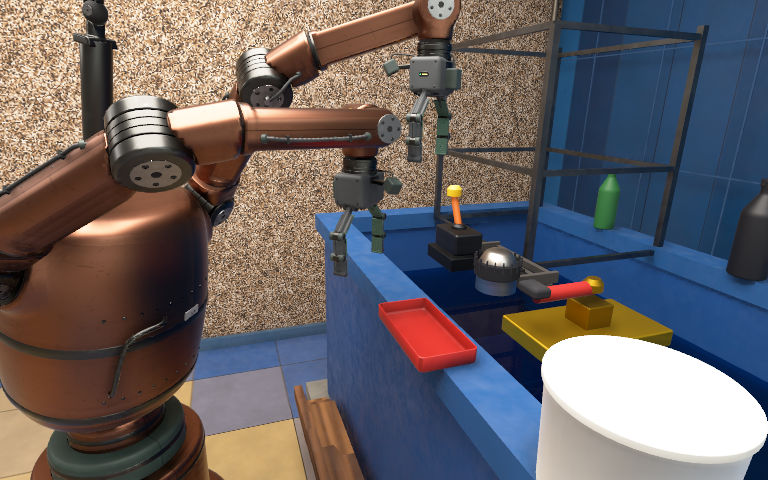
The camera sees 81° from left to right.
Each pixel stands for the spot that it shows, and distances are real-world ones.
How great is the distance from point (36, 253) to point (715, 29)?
2.336 meters

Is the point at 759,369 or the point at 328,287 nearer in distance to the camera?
the point at 759,369

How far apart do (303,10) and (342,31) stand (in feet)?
5.000

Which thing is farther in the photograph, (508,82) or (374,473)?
(508,82)

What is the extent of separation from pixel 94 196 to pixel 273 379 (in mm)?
1761

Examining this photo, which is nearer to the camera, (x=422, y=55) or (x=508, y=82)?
(x=422, y=55)

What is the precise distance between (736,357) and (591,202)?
54.08 inches

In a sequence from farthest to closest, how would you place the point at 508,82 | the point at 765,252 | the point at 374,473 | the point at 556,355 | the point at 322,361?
the point at 508,82 > the point at 322,361 > the point at 374,473 > the point at 765,252 > the point at 556,355

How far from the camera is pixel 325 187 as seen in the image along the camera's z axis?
2.431 metres

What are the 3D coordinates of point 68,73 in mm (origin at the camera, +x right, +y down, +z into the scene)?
(-1347, -711, 1922)

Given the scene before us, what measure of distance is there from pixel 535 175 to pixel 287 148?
30.76 inches

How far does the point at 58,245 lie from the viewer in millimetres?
752

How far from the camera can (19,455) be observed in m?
1.706

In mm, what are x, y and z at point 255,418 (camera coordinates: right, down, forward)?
(-551, 765, 1930)

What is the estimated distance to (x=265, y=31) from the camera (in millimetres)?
2123

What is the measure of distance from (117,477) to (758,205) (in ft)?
5.470

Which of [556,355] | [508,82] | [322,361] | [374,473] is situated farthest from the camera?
[508,82]

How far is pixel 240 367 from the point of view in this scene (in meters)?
2.294

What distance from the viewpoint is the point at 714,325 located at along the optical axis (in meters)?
1.291

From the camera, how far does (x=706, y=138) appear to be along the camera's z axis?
6.145 ft

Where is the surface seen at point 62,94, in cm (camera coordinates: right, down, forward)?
(-138.3, -62.6, 193.6)

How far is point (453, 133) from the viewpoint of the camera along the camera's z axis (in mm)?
2588

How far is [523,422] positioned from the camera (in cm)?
63.4
